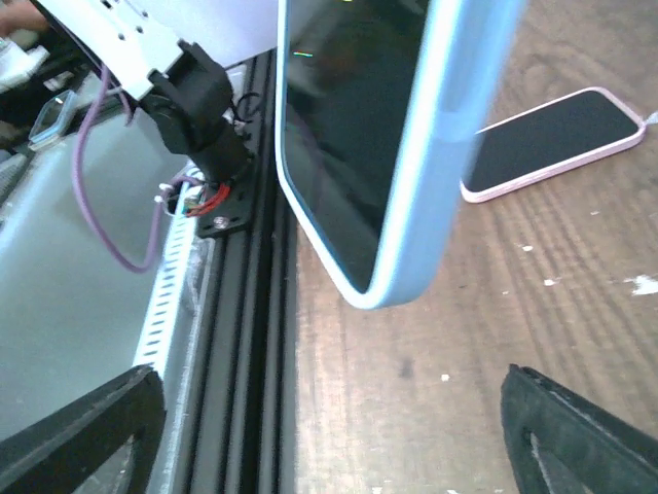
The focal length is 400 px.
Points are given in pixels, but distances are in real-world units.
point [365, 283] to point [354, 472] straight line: 24 centimeters
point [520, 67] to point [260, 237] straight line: 34 centimeters
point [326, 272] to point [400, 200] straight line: 31 centimeters
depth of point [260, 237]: 43 centimeters
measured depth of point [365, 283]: 7 centimeters
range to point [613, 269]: 28 centimeters
